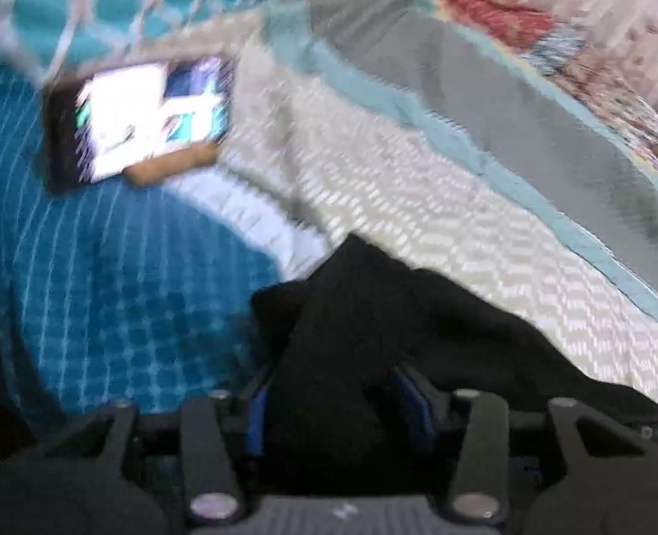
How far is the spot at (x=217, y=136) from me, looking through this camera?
33.0 cm
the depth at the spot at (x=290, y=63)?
51.5 cm
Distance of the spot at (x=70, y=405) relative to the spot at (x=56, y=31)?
31.6 cm
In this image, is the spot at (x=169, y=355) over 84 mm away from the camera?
Yes
